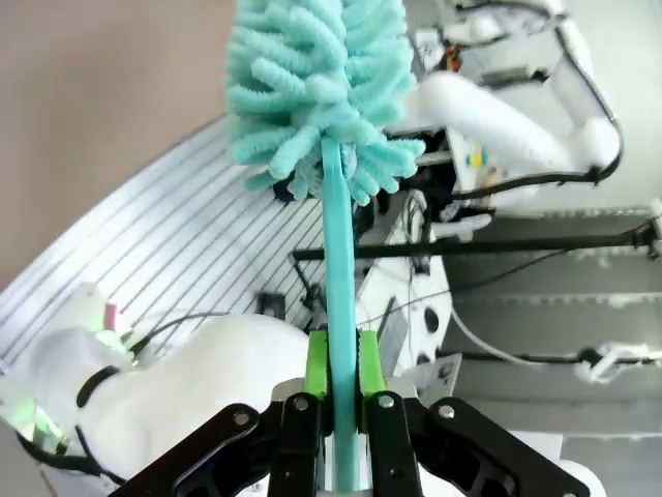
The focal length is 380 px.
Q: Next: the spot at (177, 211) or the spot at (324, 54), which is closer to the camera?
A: The spot at (324, 54).
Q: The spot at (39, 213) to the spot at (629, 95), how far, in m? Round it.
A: 4.1 m.
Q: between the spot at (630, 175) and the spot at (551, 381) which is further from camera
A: The spot at (630, 175).
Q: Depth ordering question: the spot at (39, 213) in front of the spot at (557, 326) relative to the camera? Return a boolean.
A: True
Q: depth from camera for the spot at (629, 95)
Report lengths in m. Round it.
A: 2.5 m.
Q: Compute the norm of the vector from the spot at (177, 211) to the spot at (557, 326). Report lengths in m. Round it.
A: 2.9 m.
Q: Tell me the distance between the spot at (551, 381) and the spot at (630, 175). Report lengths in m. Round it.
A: 2.5 m.
